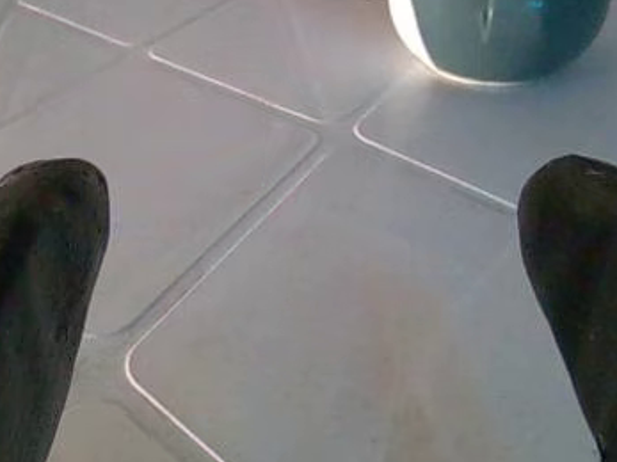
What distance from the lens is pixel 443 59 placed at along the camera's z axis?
0.238 metres

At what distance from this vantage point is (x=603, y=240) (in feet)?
0.275

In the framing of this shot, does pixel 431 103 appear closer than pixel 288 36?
Yes

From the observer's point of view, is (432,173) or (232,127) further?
(232,127)

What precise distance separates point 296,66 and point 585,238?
194 millimetres

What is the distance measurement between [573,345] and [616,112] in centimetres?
16.8

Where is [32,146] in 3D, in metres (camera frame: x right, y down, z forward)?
(-0.090, -0.028, 0.231)

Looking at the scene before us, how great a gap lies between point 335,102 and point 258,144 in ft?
0.116

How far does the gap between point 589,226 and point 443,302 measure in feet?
0.289

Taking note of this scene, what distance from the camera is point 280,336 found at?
168 mm

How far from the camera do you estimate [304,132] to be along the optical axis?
232mm

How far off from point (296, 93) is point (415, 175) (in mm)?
62

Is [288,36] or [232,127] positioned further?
[288,36]

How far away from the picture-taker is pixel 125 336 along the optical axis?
0.169 m

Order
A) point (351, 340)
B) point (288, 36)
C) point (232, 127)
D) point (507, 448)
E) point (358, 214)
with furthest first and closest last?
1. point (288, 36)
2. point (232, 127)
3. point (358, 214)
4. point (351, 340)
5. point (507, 448)

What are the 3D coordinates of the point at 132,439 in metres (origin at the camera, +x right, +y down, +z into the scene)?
(-0.035, 0.042, 0.148)

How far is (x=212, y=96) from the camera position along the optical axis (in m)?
0.252

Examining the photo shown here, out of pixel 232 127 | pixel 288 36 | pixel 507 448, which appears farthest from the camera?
pixel 288 36

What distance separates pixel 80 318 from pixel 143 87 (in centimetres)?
17.8

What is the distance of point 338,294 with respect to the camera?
0.177 m

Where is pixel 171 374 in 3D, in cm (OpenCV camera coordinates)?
(-3.0, 3.1, 16.0)

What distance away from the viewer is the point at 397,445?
5.75 inches

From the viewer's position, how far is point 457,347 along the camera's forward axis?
0.163 meters
